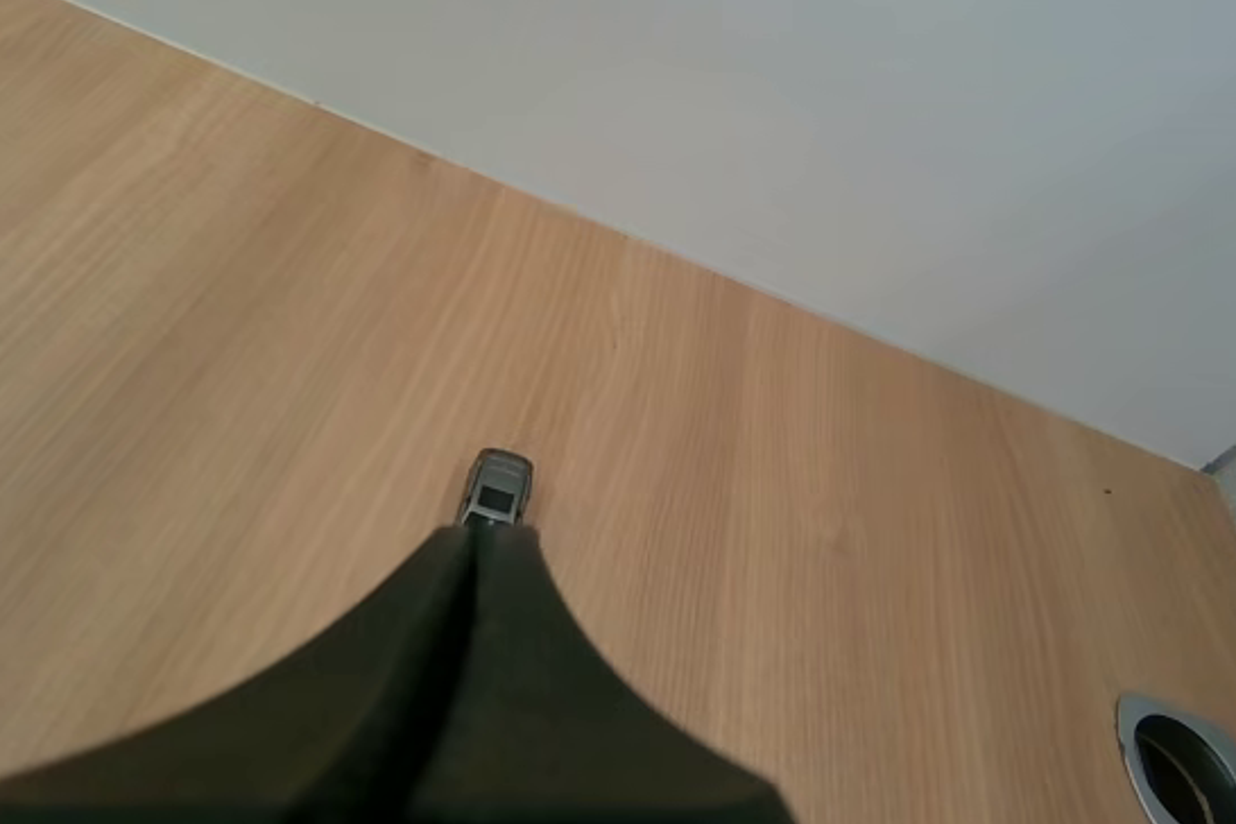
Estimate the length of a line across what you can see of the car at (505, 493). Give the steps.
Actual size ≈ 2.5 cm
Edges: (466, 483), (528, 499)
Size in pixels = √((528 − 466)² + (499 − 483)²) = 64 px
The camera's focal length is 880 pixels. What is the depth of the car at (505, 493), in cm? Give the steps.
Distance = focal length × actual size / size in pixels = 880 × 2.5 / 64 = 34.4 cm
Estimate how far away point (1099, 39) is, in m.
0.410
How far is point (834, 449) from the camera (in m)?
0.463
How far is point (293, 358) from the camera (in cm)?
38.5
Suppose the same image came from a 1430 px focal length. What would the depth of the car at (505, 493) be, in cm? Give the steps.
Distance = focal length × actual size / size in pixels = 1430 × 2.5 / 64 = 55.9 cm
